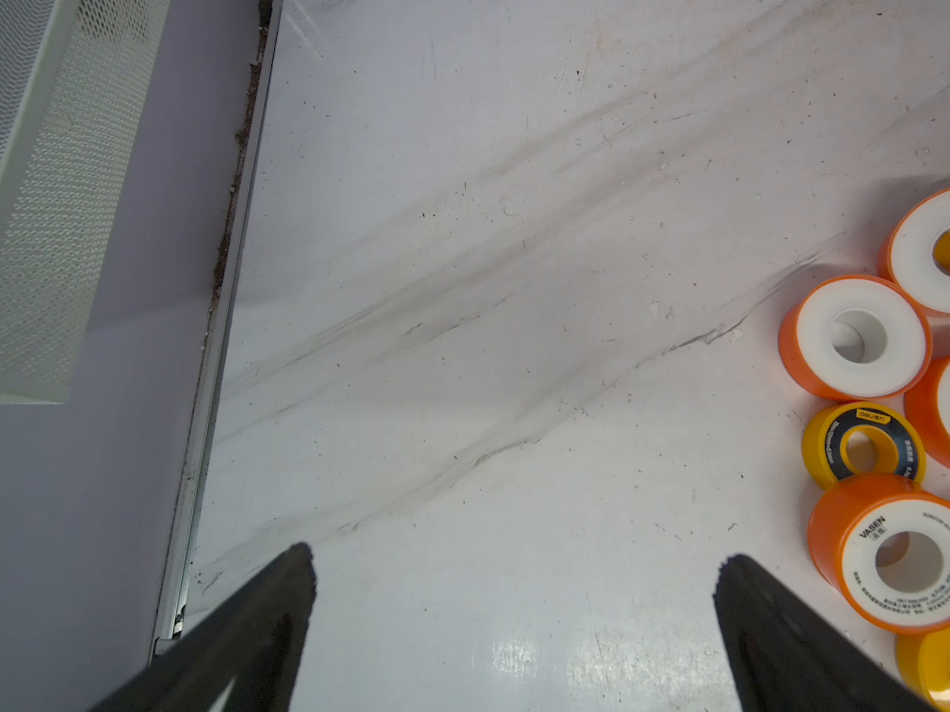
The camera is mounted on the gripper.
Query: If the next step is grabbing the black-and-yellow spool at [844, 421], which way, left or right in the camera image, should the gripper head?
Result: right
Query: If pixels are streamed from the bottom row upward, does the black-and-yellow spool at [844, 421] arrive before the orange spool at [900, 550]?
Result: no
Query: Is the orange spool at [900, 550] neither right of the centre nor in the exact middle of the photo?
Result: no
Query: Discarding the one that sits lower in the picture, which of the orange spool at [900, 550] or the black-and-yellow spool at [844, 421] is kept?
Result: the black-and-yellow spool
Query: Taking x to grow rightward, would the offset dx = x_centre - x_object for the white perforated-metal basket at [60, 57] be negative or positive?
Result: positive
